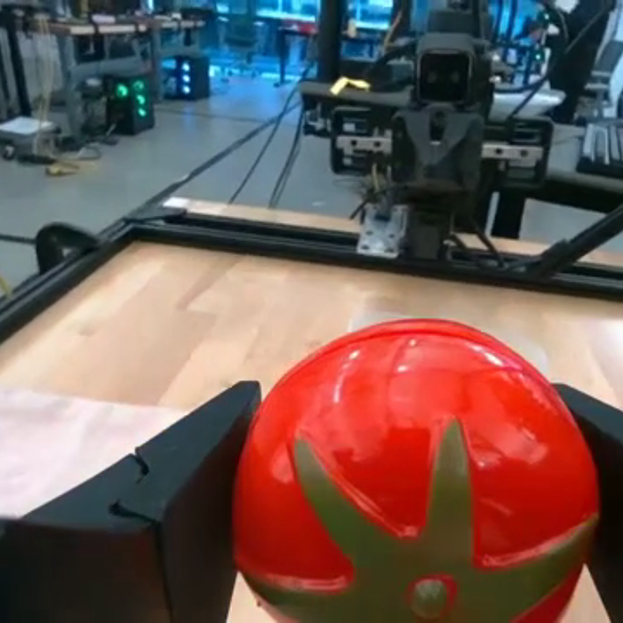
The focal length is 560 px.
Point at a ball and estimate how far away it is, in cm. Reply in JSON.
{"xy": [265, 494], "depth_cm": 7.1}
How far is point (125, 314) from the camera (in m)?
0.535
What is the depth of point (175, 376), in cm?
45.7
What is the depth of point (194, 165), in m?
3.700
